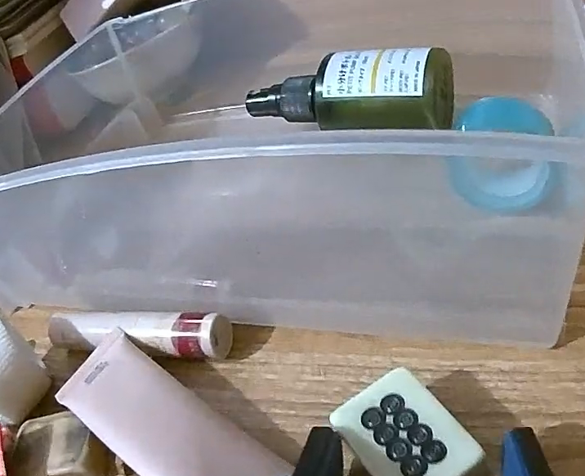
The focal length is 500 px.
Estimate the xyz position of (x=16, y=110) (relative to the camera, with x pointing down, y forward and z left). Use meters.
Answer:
(-0.070, 0.229, 0.146)

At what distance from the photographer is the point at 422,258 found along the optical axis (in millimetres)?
120

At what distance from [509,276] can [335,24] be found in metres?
0.18

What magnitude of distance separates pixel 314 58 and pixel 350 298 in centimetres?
16.5

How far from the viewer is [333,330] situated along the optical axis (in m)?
0.16

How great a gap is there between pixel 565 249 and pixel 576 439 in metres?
0.05

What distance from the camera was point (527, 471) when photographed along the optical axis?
0.272ft

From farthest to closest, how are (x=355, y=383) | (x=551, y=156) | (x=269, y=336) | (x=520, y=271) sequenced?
1. (x=269, y=336)
2. (x=355, y=383)
3. (x=520, y=271)
4. (x=551, y=156)

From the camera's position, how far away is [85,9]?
1.028ft

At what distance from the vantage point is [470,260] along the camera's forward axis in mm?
115

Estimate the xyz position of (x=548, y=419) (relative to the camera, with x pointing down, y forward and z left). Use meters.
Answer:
(0.048, 0.115, -0.067)

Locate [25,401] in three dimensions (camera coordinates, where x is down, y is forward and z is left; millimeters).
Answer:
(58, 175, 110)

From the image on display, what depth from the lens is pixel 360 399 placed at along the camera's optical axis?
0.398 ft

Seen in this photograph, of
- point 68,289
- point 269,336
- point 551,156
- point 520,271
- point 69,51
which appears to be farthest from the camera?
point 69,51

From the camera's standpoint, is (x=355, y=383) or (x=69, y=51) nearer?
(x=355, y=383)

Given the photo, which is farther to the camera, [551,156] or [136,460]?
[136,460]

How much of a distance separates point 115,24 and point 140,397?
234 millimetres

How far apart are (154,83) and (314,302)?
21.9 centimetres

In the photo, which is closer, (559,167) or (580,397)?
(559,167)

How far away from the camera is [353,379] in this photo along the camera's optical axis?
0.475 ft

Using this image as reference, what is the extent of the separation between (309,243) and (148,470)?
74mm

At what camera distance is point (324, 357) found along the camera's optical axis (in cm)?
15.4

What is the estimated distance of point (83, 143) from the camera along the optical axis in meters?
0.27
